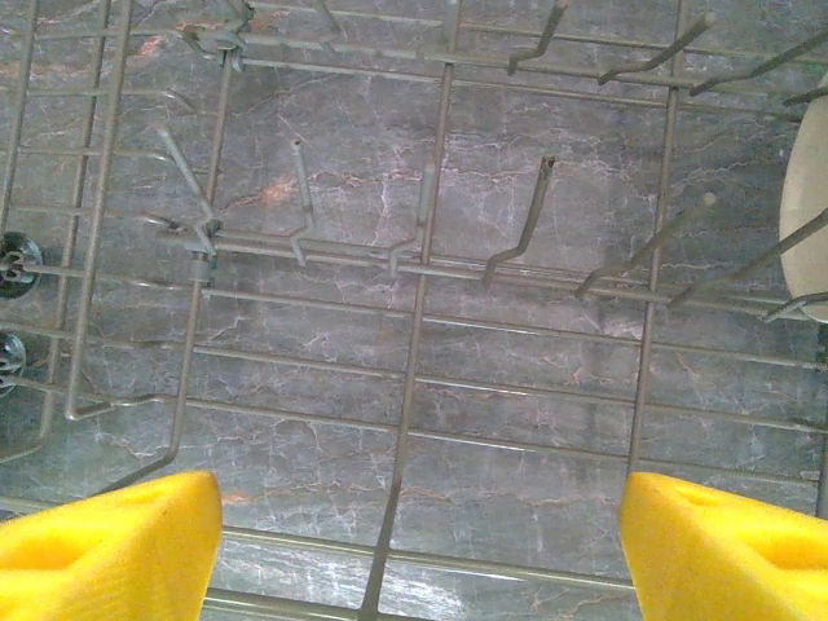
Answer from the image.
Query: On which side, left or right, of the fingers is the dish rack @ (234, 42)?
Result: left
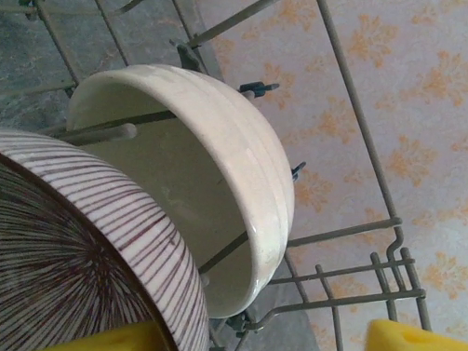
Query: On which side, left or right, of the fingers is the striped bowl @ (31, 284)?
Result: left
